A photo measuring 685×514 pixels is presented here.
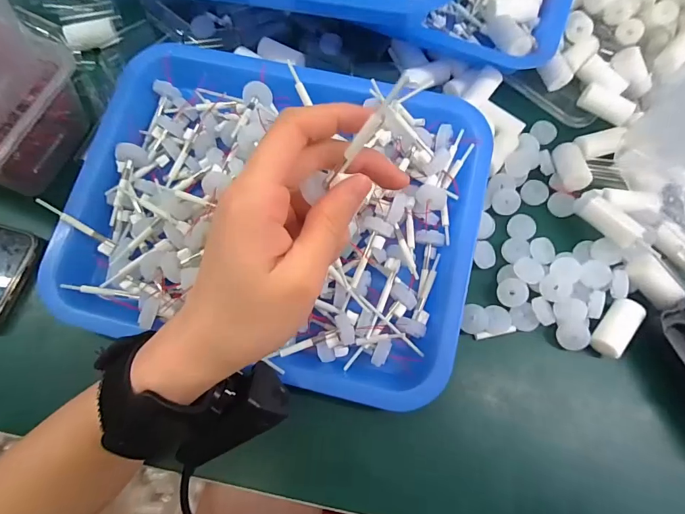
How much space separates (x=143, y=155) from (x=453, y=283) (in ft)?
0.81

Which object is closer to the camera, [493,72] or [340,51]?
[493,72]

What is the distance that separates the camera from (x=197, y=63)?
0.30 metres

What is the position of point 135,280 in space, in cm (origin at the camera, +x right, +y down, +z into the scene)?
(-14.3, 1.6, 26.7)

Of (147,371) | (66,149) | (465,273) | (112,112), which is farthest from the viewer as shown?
(66,149)

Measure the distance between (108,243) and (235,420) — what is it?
161mm

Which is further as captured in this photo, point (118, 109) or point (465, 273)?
point (118, 109)

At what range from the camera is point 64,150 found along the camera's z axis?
13.09 inches

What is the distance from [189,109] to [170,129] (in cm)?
2.2

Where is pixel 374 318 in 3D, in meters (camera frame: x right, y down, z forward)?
(0.022, 0.042, 0.261)

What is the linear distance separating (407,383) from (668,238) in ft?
0.76

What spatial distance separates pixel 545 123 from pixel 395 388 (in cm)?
27.0

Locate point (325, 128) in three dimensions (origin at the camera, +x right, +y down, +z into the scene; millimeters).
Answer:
(-7, -55, 167)

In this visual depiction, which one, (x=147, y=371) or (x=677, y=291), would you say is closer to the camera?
(x=147, y=371)

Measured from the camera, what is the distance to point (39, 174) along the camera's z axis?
1.048 ft

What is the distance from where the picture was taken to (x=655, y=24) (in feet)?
1.12

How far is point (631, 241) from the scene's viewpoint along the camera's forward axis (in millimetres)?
286

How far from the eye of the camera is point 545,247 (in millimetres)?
302

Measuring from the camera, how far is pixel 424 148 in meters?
0.27

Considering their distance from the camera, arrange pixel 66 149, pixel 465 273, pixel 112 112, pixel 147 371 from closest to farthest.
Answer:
pixel 147 371 < pixel 465 273 < pixel 112 112 < pixel 66 149

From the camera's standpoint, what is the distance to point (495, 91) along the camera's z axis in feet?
1.14

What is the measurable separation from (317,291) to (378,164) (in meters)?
0.07

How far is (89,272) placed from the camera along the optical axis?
10.97 inches
